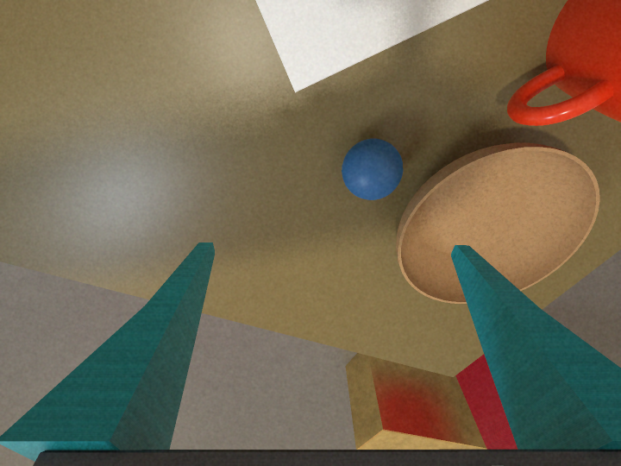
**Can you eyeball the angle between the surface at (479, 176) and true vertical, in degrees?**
90

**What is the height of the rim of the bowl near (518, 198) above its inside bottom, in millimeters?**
37

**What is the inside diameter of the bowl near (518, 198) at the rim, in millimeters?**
141

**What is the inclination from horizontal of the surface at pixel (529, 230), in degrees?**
38

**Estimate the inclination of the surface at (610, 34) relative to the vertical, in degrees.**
3

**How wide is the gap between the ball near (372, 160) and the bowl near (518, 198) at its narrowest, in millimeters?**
16

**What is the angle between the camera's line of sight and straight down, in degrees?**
36

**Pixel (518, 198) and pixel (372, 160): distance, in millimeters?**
148

